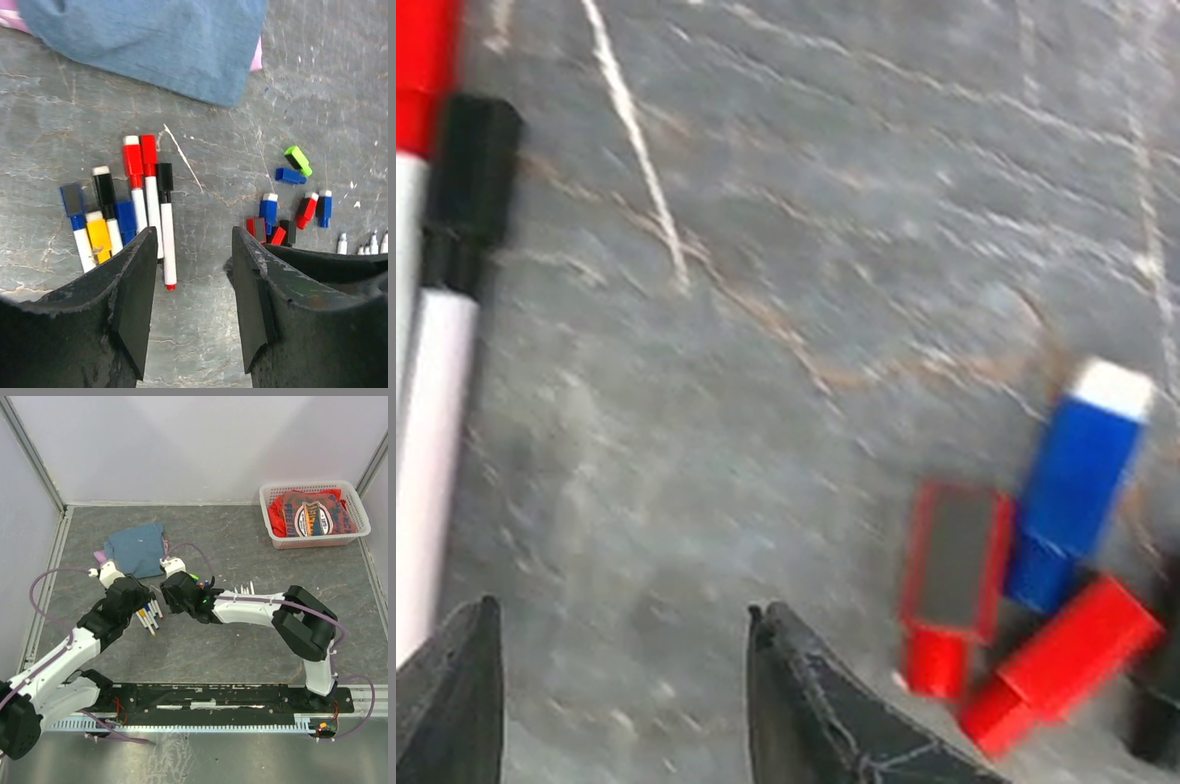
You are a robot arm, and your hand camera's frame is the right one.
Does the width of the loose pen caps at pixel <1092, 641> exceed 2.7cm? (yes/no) no
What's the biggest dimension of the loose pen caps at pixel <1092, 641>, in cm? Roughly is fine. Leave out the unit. 3
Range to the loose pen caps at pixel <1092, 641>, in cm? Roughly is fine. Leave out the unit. 18
